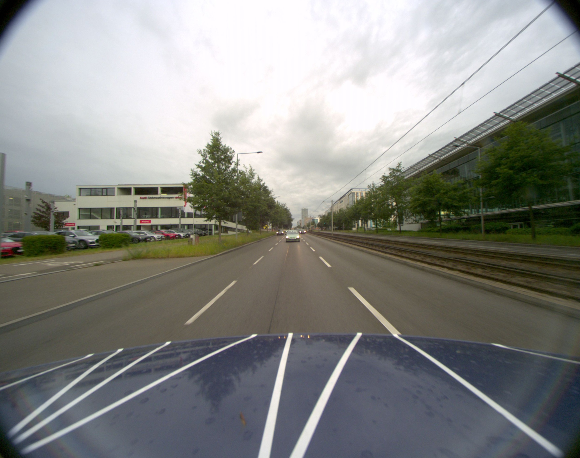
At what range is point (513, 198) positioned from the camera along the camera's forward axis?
22.0 metres

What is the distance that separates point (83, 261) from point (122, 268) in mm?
3249

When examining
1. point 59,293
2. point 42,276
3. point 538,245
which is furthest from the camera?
point 538,245

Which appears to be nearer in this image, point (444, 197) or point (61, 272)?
point (61, 272)

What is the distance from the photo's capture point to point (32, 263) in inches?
371

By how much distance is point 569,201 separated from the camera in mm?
24770

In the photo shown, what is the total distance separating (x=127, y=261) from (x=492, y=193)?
3070 centimetres

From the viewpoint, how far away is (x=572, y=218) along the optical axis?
1035 inches

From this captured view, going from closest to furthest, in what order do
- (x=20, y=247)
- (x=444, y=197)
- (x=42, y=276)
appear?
(x=42, y=276)
(x=20, y=247)
(x=444, y=197)

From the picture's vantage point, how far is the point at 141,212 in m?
57.3

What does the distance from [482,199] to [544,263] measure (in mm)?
17541

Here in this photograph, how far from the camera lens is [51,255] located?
11.5m

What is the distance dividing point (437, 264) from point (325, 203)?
33780mm

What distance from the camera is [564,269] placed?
22.3 ft

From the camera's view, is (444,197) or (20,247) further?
(444,197)

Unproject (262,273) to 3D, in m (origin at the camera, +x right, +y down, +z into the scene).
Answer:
(-1.12, 1.66, 8.05)

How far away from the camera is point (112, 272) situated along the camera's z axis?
8289 millimetres

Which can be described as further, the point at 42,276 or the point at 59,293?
the point at 42,276

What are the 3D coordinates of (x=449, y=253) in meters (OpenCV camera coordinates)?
(9.23, 1.30, 11.85)

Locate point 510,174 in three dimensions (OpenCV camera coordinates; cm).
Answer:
(1935, -504, 1794)

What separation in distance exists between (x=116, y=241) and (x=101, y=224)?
4154 centimetres

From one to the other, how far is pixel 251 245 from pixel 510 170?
88.2 feet

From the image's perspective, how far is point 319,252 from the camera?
546 inches
